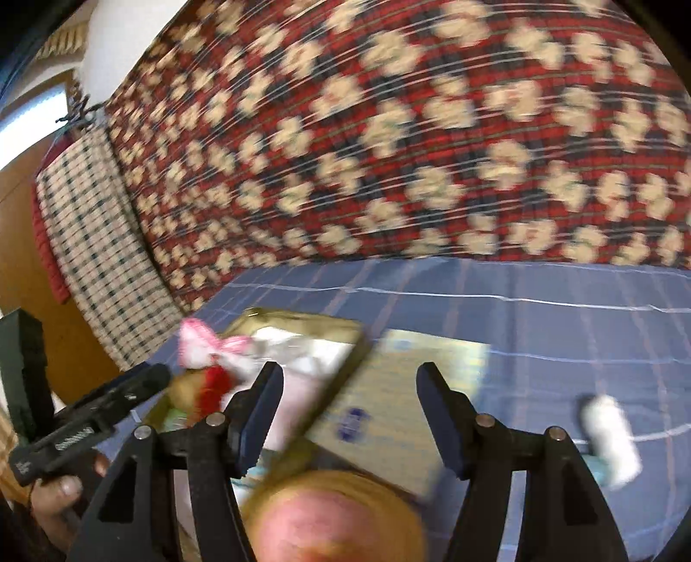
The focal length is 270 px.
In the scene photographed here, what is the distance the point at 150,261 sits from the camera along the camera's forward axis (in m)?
0.799

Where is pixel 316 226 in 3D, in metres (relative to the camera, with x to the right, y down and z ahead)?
(-0.059, -0.130, 0.468)

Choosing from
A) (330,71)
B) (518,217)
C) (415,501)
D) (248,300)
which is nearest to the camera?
(415,501)

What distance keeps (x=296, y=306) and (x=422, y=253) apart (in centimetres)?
22.8

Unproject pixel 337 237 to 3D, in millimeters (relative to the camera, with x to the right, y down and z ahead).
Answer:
(-21, -109, 470)

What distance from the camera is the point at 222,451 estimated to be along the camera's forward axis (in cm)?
6.2

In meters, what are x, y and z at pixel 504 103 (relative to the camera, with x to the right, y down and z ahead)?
(0.193, -0.242, 0.220)

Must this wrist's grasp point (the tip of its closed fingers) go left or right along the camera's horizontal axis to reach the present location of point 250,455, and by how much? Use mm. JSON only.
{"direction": "left", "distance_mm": 32}

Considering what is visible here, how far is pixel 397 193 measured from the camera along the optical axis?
36.9cm

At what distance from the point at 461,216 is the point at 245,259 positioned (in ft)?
1.790

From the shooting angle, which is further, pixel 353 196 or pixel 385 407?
pixel 353 196

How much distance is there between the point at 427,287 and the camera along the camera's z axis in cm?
36.7

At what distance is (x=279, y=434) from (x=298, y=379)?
51 mm

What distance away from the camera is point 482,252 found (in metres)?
0.383

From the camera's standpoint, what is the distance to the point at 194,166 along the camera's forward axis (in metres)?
0.484

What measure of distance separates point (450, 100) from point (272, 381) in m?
0.355

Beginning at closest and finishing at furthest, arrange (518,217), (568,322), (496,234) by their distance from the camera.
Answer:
(568,322) < (518,217) < (496,234)

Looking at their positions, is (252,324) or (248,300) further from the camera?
(248,300)

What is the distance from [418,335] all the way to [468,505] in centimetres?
18.5

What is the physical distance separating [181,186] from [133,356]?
749 mm

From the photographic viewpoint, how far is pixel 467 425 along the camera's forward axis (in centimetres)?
7.1

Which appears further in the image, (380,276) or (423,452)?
(380,276)

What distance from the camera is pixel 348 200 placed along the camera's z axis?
40.7 cm

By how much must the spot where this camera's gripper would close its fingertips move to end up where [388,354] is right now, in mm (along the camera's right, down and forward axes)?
(32, 10, 87)

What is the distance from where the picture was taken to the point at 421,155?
315 millimetres

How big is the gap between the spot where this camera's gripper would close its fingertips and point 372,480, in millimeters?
81

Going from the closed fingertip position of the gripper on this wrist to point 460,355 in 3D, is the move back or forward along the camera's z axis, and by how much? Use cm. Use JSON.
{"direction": "forward", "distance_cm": 6.0}
